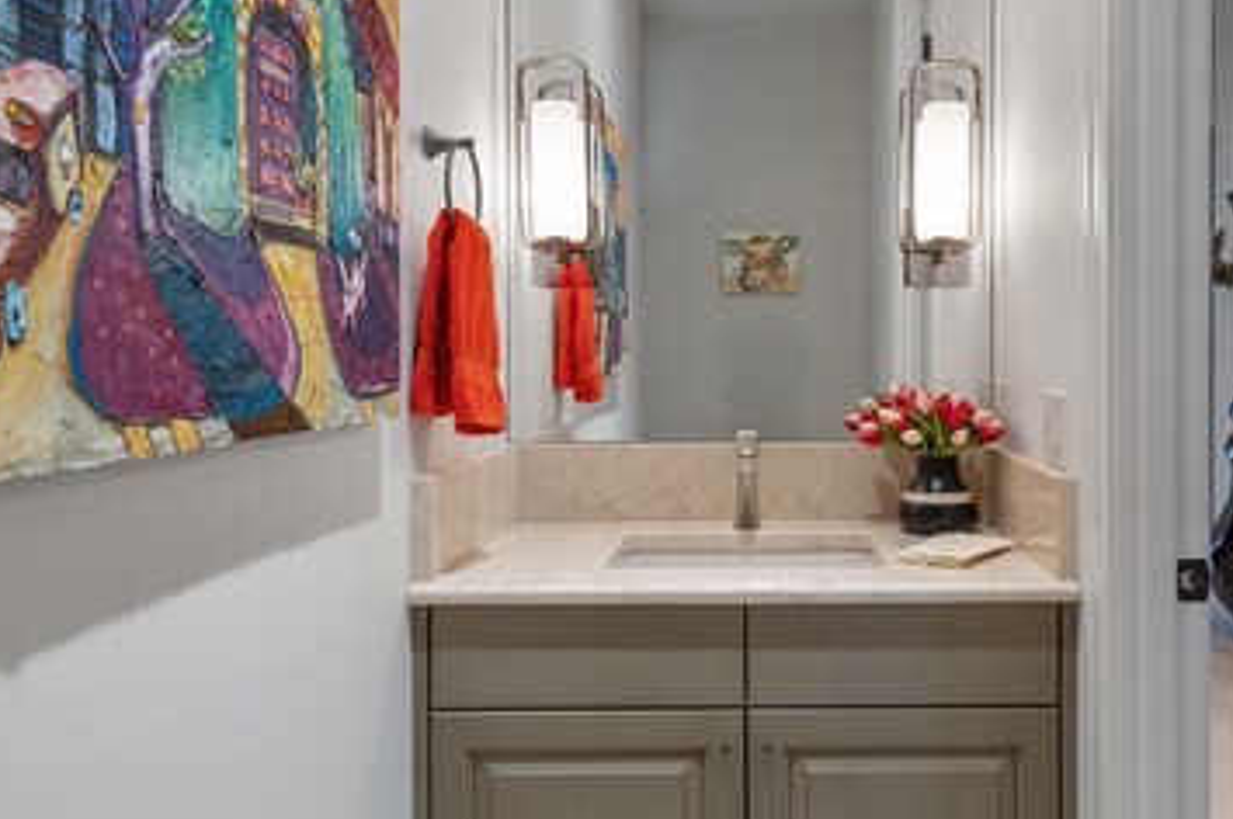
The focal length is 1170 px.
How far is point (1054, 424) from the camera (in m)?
1.88
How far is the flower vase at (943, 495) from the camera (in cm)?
219.9
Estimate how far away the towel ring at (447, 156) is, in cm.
180.7
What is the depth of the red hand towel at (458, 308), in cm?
175.6
